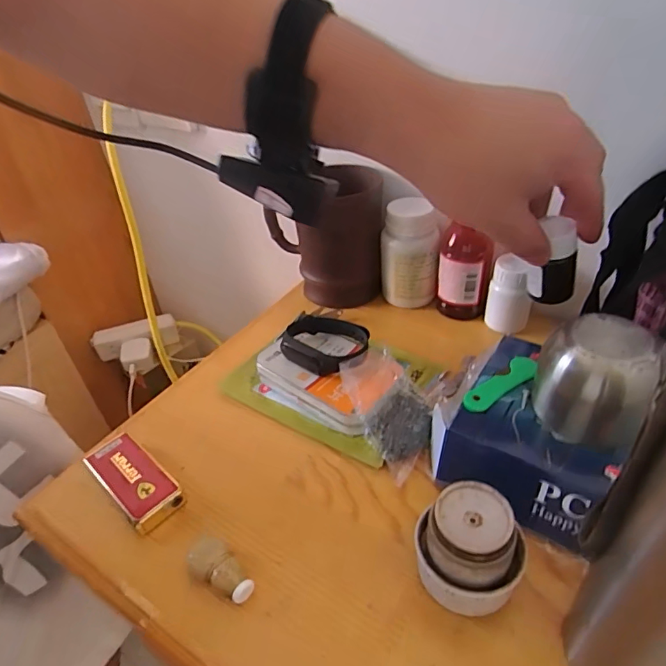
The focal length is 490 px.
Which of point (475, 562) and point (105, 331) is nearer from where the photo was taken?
point (475, 562)

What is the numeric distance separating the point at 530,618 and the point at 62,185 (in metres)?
0.69

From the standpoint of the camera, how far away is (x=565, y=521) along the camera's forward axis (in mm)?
257

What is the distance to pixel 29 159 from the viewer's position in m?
0.59

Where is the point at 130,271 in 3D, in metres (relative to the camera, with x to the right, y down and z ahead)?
(-0.310, -0.093, 0.740)

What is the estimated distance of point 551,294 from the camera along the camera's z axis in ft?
1.12

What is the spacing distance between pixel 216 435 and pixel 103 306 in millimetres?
477

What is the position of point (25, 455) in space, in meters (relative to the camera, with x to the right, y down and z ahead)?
(-0.222, 0.088, 0.350)

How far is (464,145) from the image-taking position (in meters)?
0.25

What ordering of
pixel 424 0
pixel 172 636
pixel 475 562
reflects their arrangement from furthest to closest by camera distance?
1. pixel 424 0
2. pixel 172 636
3. pixel 475 562

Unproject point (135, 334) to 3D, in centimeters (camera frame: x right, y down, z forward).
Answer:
(-29.5, 0.2, 72.6)

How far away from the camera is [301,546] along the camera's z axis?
27.8 centimetres

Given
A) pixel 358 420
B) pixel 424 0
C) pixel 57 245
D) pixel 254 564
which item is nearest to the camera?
pixel 254 564

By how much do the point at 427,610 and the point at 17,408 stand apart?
1.068ft

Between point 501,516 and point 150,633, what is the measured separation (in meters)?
0.19

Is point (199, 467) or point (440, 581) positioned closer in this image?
point (440, 581)

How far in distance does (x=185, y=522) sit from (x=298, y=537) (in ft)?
0.23

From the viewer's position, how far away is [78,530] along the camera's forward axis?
11.75 inches

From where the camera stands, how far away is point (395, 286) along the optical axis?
43.9cm

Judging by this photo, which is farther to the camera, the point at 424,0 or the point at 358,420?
the point at 424,0

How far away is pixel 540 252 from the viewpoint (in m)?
0.30

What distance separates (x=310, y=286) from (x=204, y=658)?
0.31 m

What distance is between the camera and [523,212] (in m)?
0.28
